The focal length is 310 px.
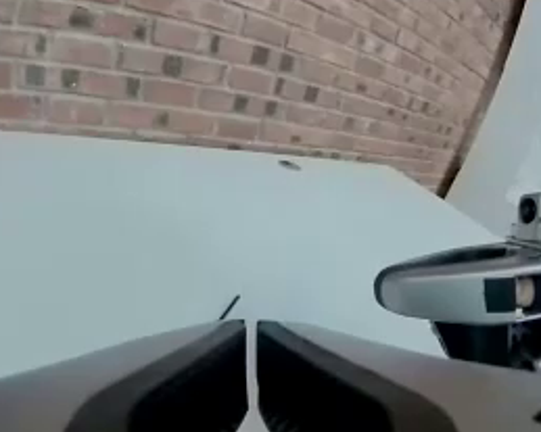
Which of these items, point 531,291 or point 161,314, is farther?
point 161,314

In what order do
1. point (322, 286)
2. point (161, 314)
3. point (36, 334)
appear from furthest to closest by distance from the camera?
1. point (322, 286)
2. point (161, 314)
3. point (36, 334)

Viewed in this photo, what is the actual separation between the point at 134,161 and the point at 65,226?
22.7cm

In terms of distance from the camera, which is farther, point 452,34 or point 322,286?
point 452,34

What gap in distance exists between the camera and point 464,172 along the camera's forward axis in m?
1.318

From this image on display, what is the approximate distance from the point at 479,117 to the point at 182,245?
1.557 meters

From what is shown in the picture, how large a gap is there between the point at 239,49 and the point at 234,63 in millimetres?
33

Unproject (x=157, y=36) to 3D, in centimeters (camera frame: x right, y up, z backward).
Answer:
(-21.5, 34.3, -52.4)

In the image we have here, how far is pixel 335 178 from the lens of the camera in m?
0.797

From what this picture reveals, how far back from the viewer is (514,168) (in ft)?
3.738

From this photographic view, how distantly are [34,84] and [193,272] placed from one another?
0.464 metres

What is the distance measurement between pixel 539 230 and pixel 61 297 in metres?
0.396

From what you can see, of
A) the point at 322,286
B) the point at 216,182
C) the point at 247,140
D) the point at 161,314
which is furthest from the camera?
the point at 247,140

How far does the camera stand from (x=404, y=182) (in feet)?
3.171

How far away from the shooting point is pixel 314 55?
0.722m

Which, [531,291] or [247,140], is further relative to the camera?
[247,140]

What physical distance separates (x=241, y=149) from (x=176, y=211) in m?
0.361

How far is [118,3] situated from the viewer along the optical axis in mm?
453

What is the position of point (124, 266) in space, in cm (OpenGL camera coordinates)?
(-16.2, -5.9, -33.3)

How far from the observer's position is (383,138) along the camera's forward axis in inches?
40.69

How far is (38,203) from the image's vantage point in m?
0.359

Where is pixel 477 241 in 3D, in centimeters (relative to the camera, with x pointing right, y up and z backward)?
(50.8, -7.1, -71.6)

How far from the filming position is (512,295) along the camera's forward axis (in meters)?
0.152
